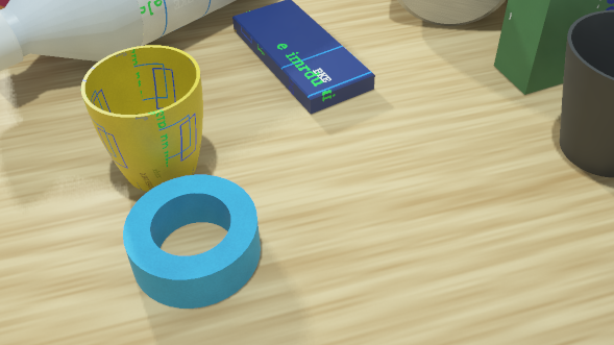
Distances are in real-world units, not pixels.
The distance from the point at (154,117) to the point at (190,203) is 4.2 cm.
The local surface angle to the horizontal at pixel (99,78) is 88°.
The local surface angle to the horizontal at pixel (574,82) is 80°.
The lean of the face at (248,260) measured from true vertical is 0°.
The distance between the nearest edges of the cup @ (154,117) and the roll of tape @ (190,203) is 0.8 cm.
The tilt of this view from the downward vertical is 44°.
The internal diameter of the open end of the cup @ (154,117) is 4.7 cm.
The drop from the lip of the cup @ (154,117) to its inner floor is 4.7 cm.
